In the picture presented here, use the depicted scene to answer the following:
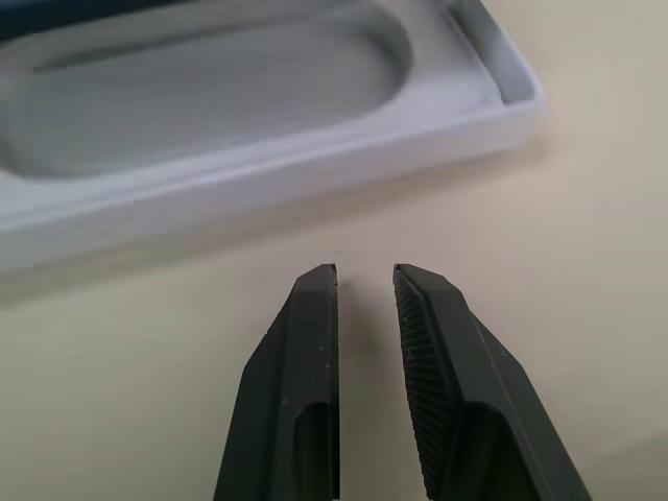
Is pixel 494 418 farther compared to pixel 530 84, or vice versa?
pixel 530 84

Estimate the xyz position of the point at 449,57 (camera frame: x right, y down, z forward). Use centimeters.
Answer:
(3.7, -5.9, 12.6)

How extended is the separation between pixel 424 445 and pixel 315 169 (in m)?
0.070

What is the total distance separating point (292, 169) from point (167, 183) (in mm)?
32

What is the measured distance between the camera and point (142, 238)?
109mm

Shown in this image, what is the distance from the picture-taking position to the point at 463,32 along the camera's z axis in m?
0.131

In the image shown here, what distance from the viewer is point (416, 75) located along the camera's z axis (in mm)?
124

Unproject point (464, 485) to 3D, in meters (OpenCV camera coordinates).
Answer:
(0.021, 0.036, 0.063)

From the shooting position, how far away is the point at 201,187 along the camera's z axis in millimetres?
104

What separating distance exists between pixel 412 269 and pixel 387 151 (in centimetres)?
3.7

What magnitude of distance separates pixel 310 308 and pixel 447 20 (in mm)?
112

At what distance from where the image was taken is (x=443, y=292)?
0.075m

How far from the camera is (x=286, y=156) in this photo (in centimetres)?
10.6

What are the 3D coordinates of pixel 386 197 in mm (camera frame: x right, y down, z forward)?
(16, -15, 116)

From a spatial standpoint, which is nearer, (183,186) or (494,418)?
(494,418)

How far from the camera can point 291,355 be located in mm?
65

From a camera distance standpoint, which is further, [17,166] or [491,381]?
[17,166]

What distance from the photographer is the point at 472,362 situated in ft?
0.206

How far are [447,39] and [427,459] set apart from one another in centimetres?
12.1

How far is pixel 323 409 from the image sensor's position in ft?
0.192

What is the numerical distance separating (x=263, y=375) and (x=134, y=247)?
0.212ft
